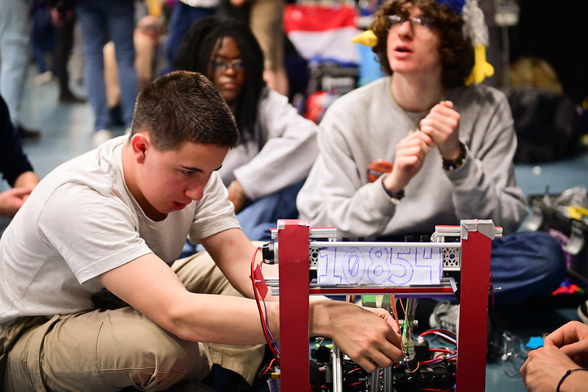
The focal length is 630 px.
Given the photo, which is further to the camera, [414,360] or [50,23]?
[50,23]

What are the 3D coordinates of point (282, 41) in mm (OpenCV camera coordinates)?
(-82, -1148, 4711)

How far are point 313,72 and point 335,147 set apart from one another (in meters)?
3.28

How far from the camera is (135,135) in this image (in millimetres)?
1489

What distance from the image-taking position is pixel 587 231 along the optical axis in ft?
8.30

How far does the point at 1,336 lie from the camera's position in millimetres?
1636

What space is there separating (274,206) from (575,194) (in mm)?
1401

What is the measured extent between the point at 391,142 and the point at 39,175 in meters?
2.51

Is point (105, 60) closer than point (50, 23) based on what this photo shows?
Yes

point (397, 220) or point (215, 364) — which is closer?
point (215, 364)

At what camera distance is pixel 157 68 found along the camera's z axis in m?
6.85

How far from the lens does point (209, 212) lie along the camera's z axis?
1.77m

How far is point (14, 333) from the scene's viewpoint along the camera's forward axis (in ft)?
5.33

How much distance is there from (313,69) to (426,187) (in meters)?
3.40

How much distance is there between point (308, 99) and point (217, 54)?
2495 mm

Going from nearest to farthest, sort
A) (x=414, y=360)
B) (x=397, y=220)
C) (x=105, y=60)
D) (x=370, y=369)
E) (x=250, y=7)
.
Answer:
(x=370, y=369) < (x=414, y=360) < (x=397, y=220) < (x=250, y=7) < (x=105, y=60)

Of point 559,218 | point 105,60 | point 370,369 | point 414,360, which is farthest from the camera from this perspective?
point 105,60

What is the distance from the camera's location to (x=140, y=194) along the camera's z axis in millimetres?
1593

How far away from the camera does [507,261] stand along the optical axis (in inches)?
88.9

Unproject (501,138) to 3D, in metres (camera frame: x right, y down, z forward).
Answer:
(0.76, -0.21, 2.33)

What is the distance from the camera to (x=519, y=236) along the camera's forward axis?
7.65 ft

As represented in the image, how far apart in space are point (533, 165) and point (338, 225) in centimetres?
266

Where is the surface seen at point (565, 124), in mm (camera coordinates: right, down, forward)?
(1930, -510, 4496)
